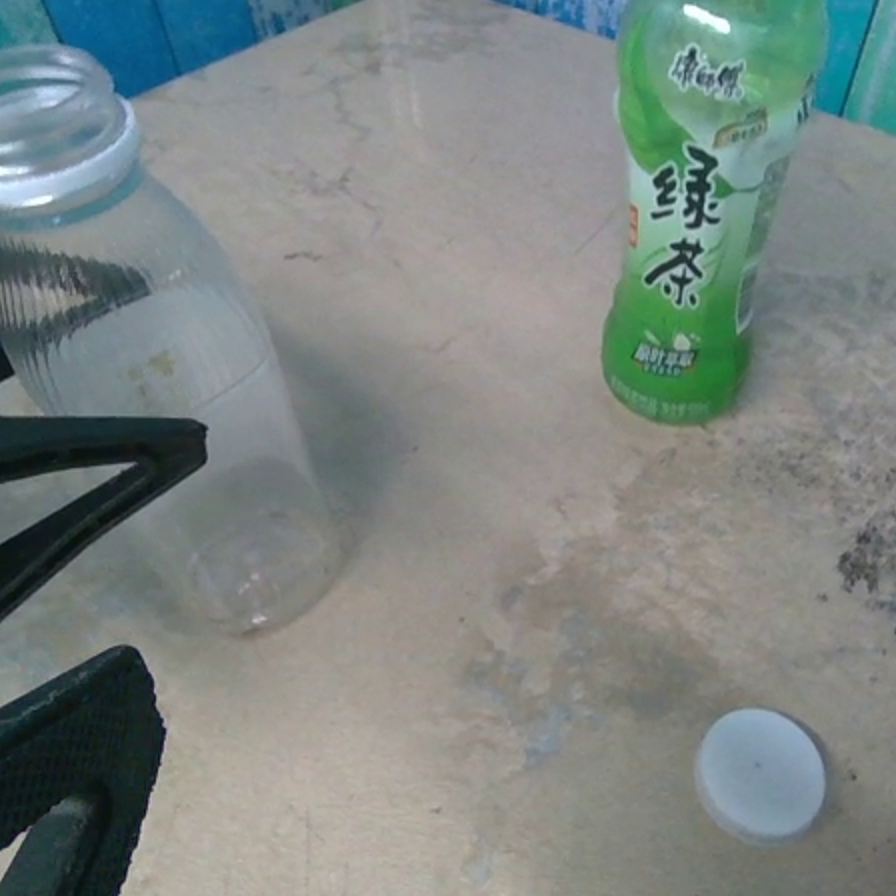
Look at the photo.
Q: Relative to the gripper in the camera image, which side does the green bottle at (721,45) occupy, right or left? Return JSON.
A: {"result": "right"}
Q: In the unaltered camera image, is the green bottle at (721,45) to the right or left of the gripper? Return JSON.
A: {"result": "right"}
